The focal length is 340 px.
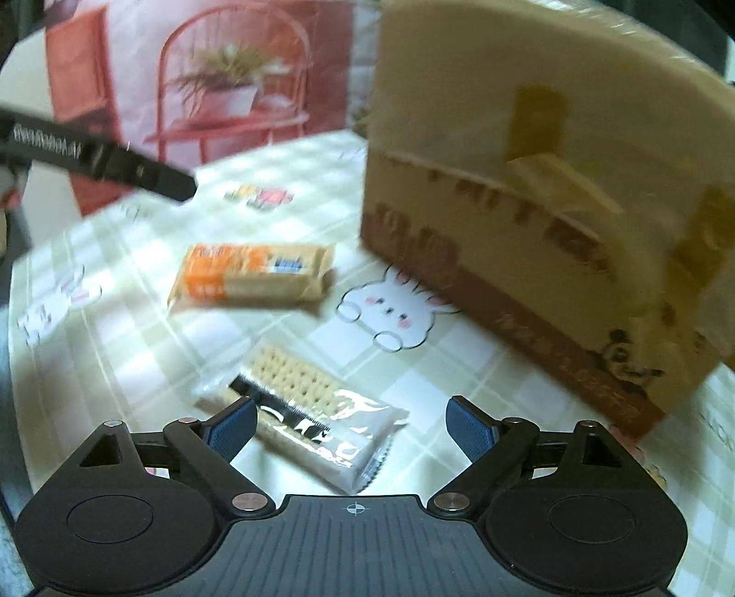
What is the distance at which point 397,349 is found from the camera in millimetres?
242

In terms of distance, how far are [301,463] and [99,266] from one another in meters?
0.313

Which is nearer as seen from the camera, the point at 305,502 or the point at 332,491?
the point at 305,502

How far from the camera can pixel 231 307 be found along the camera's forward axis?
26.3cm

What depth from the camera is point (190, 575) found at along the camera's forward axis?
1.43 inches

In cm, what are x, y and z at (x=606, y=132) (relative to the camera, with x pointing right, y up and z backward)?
(12.9, 9.6, -11.9)

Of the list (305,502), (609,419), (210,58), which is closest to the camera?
(305,502)

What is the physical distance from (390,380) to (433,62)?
0.212 m

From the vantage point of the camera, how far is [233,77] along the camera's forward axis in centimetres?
69.3

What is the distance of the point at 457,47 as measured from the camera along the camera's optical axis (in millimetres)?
149

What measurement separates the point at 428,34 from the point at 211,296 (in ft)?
0.826

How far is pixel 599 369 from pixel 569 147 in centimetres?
14.7

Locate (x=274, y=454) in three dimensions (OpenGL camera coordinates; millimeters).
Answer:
(-46, -78, -185)

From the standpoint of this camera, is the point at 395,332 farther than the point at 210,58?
No

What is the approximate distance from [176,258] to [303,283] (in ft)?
0.496

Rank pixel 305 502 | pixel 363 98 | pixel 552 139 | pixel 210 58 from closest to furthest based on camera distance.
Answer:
pixel 305 502
pixel 552 139
pixel 210 58
pixel 363 98

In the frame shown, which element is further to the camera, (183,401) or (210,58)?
(210,58)

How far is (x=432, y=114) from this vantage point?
189 mm

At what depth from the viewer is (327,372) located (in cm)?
22.0

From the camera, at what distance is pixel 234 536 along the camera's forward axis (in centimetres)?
4.7

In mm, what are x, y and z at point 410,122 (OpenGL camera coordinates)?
(39, 136, -205)

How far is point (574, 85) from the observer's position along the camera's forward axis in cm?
11.7

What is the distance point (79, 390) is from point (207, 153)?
2.762 feet
